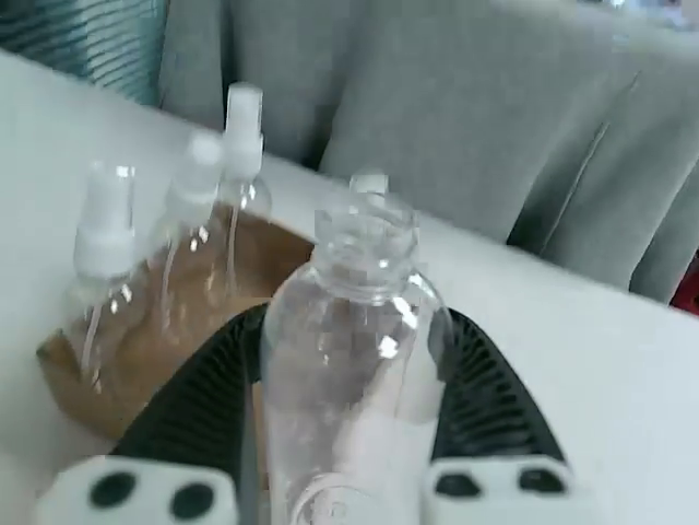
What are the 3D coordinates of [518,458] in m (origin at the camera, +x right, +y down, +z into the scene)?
(0.026, 0.032, 0.082)

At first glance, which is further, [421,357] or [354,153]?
[354,153]

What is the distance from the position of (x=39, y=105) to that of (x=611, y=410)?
58.1 cm

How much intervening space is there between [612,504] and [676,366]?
0.154m

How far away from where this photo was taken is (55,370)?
0.236m

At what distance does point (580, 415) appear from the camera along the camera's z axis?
340 mm

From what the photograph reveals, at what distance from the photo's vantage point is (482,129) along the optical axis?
15.15 inches

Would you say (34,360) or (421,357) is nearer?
(421,357)

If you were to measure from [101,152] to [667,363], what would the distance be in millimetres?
522

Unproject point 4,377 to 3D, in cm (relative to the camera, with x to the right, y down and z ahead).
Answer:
(-20.4, 6.6, 28.2)

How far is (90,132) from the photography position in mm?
478

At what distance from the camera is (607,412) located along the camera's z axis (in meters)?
0.346

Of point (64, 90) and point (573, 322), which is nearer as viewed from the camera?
point (573, 322)

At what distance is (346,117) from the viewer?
0.426 meters

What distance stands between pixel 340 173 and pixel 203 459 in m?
0.392

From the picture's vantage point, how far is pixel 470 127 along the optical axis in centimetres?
38.7

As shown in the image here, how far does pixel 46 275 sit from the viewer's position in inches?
13.49

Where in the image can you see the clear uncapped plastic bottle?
(347,306)
